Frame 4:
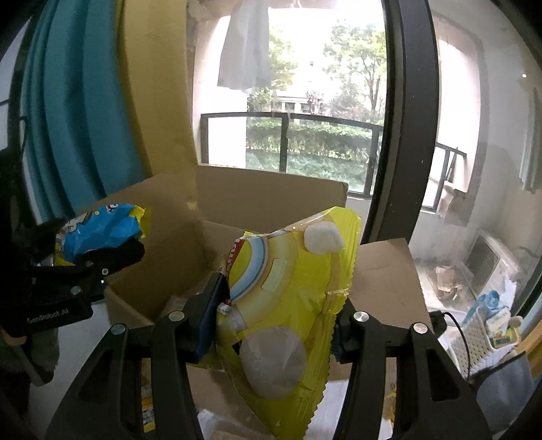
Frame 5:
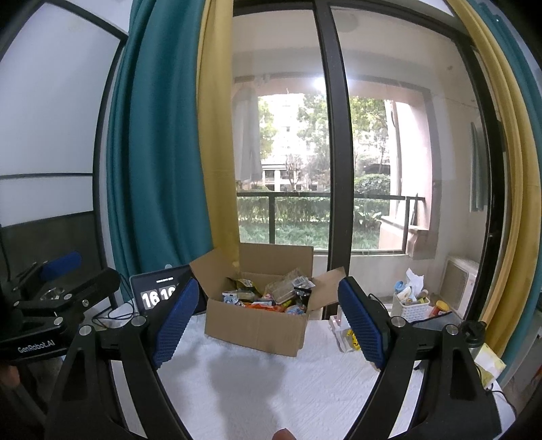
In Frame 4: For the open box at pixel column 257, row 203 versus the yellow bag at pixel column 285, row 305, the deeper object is the open box.
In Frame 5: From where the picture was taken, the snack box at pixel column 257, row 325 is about 480mm away.
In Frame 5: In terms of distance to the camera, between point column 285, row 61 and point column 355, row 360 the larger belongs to point column 285, row 61.
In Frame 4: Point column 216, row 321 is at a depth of 84mm.
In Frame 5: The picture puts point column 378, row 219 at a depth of 709mm.
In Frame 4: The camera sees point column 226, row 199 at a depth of 364mm.
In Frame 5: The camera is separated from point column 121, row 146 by 569mm.
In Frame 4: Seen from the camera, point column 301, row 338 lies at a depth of 72mm.
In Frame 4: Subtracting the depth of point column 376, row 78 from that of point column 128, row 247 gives -1110mm.
